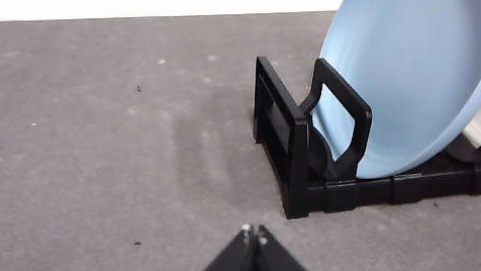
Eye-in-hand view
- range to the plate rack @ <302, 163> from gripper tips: 17.9 cm
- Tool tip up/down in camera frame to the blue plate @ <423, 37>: up
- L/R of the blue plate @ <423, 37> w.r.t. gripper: right
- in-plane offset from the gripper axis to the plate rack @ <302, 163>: 3.3 cm right and 4.6 cm down
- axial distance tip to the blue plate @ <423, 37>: 23.7 cm
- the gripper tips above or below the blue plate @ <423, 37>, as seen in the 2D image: below
